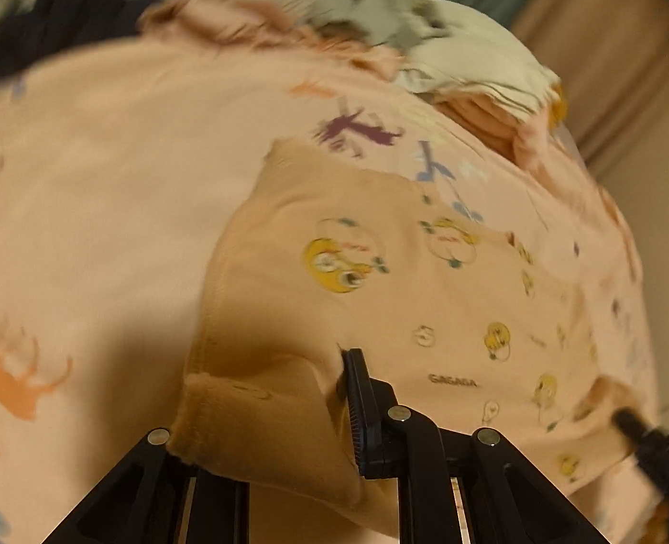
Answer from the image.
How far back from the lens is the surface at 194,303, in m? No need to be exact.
0.13m
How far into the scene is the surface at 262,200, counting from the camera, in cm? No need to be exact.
17cm
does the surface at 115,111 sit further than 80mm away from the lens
yes
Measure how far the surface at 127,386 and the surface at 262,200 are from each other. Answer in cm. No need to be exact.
13cm
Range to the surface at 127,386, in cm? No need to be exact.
10cm
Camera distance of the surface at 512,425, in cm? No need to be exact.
15cm
